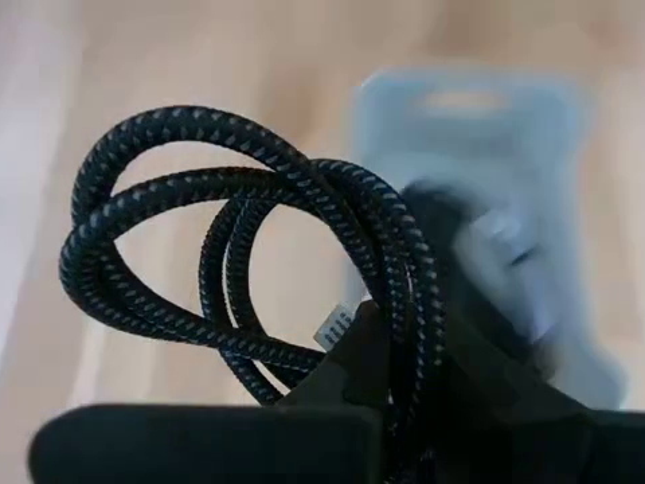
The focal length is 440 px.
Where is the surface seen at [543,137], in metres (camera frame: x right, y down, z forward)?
(0.153, -0.072, 0.286)

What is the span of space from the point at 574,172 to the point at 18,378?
0.408m

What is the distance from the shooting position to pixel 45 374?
29.0cm

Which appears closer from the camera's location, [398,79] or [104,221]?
[104,221]

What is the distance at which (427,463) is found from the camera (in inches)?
3.24

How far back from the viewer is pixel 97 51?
1.192 feet

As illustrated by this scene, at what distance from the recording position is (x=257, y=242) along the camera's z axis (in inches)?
12.19

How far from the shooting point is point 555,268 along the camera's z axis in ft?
0.951

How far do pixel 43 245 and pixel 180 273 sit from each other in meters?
0.097

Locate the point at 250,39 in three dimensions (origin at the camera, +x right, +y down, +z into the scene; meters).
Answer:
(-0.058, -0.165, 0.362)

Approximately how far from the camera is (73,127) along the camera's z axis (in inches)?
13.51

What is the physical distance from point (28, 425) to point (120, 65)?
26.4cm

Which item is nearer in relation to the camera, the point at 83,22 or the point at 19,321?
the point at 19,321

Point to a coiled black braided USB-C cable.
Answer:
[241,256]

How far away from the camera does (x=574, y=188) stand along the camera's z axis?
0.311 m

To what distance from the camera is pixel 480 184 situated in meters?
0.306

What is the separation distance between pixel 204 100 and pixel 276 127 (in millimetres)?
60
